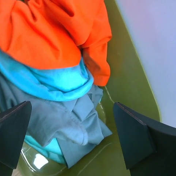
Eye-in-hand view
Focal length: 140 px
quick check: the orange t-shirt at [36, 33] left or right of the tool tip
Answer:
Going by the photo, left.
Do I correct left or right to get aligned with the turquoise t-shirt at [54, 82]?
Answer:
I'd say left.
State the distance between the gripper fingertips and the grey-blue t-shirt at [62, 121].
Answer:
The gap is 0.084m.
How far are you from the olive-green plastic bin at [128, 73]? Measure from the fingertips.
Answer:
roughly 0.214m
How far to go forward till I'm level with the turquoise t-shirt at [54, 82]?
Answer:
0.076m ahead.
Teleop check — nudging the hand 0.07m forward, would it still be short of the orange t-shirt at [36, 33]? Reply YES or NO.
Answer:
YES.
